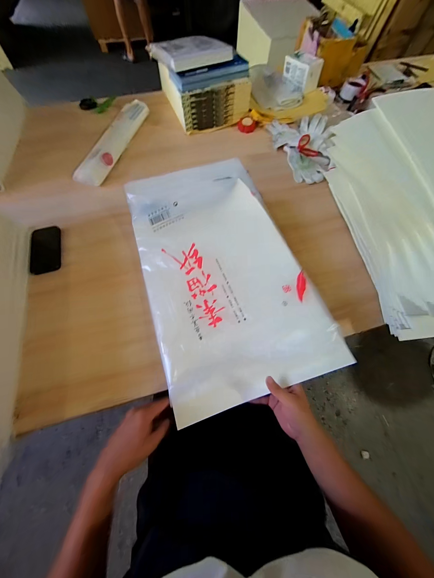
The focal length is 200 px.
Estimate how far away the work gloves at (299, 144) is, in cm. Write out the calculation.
Edges: (307, 116), (307, 184)
True span: about 24.7 cm
Span in pixels = 184 - 116 = 68 px
Depth = focal length * true span / span in pixels = 200 * 24.7 / 68 = 72.6 cm
